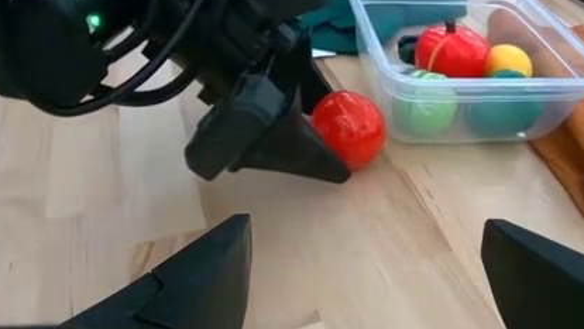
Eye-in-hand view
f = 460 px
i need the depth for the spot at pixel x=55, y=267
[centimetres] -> 26.4 cm
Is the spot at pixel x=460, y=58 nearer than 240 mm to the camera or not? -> No
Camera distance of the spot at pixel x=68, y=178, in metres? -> 0.314 m
